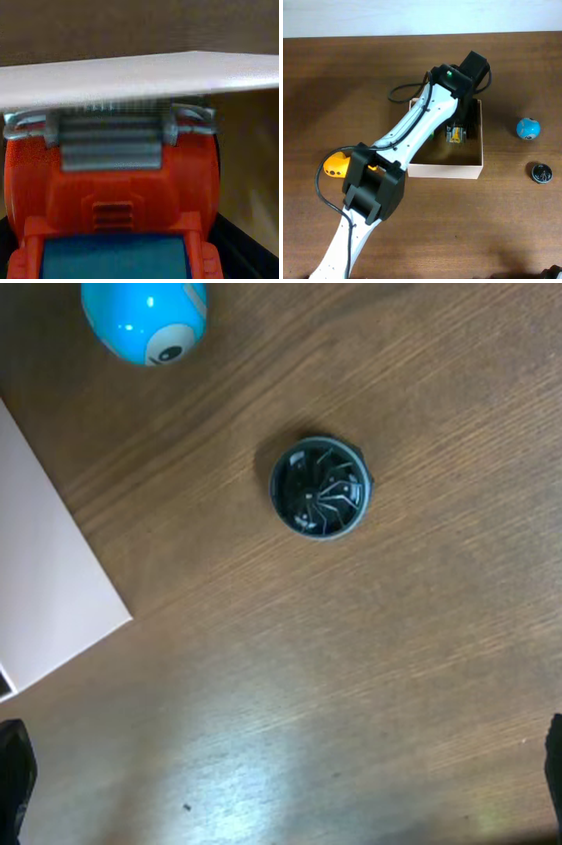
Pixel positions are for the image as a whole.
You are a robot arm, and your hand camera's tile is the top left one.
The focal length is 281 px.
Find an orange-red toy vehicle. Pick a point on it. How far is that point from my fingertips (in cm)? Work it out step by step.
Where the fingertips would meet: pixel (112, 223), depth ≈ 9.5 cm
Orange-red toy vehicle: pixel (110, 184), depth ≈ 6.8 cm
Ahead = object depth − fingertip depth = 6.8 − 9.5 = -2.7 cm
Right of the fingertips ≈ 0.0 cm
Down from the fingertips ≈ -1.9 cm
Total distance = √(ahead² + right² + down²) = √((-2.7)² + 0.0² + (-1.9)²) = 3.3 cm
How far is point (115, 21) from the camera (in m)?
0.144
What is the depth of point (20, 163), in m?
0.071
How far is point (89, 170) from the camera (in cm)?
6.9
